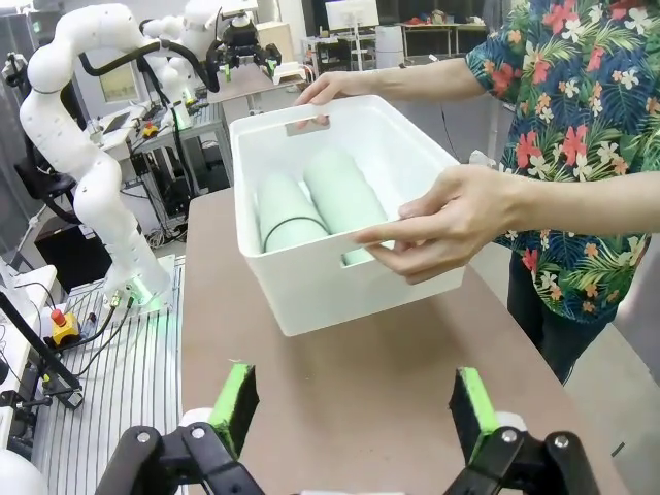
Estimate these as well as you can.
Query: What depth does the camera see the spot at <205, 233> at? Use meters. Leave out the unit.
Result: 0.948
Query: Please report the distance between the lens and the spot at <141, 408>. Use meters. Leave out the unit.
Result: 0.713
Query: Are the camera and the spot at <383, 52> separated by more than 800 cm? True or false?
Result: False.
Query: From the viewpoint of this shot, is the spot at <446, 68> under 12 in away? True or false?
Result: False.
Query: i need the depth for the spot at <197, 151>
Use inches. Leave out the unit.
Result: 102.6
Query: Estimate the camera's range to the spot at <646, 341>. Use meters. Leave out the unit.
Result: 1.433
